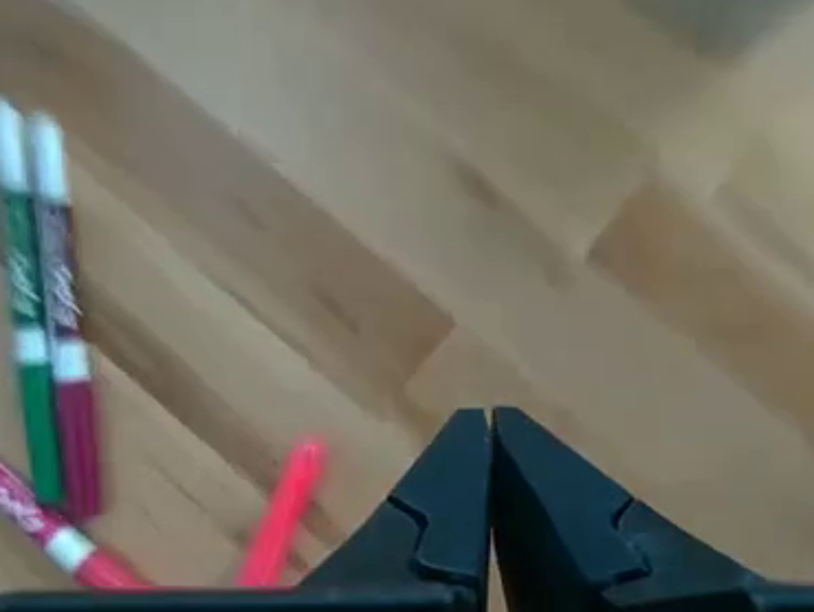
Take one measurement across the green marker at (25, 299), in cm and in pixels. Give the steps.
Real size ≈ 14.1 cm
Endpoints: (4, 99), (47, 504)
Size in pixels = √((47 − 4)² + (504 − 99)²) = 407 px
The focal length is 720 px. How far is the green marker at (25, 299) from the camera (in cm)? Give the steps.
Distance = focal length × real size ÷ size in pixels = 720 × 14.1 ÷ 407 = 24.9 cm
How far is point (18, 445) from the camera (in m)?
0.245
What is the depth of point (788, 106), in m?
0.245
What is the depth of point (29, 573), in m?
0.243
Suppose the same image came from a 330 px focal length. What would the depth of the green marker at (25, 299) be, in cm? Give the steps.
Distance = focal length × real size ÷ size in pixels = 330 × 14.1 ÷ 407 = 11.4 cm
